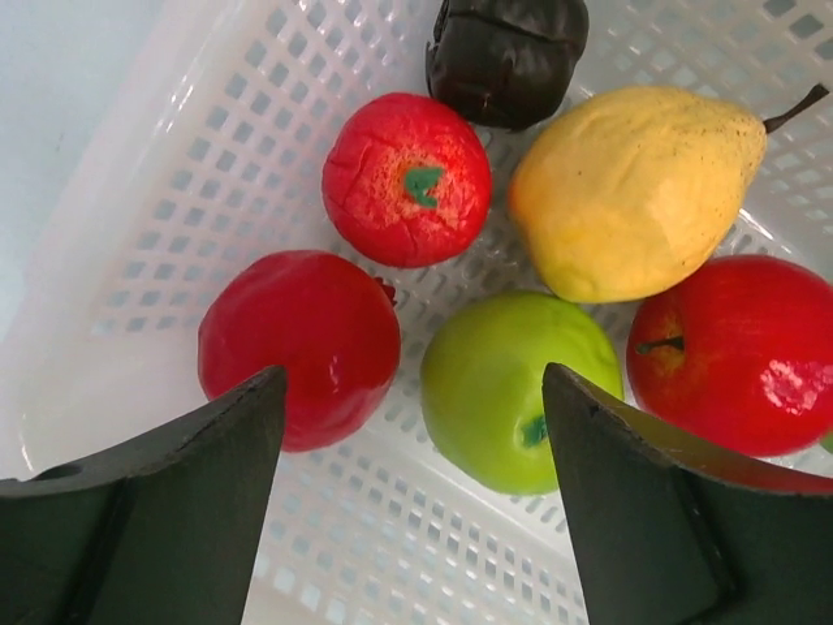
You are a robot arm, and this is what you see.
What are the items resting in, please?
A white plastic basket with holes
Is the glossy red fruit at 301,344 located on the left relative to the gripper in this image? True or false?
True
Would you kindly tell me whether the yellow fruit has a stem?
Yes, it does.
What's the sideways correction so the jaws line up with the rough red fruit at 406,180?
0.2 centimetres to the left
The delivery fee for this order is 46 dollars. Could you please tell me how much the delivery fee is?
The delivery fee is 46 dollars.
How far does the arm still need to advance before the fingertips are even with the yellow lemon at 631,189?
5.1 centimetres
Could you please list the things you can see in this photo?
There are three red fruits, a green fruit, a yellow pear-like fruit and a dark, nearly black item in a white basket, with dark gripper fingers at the bottom.
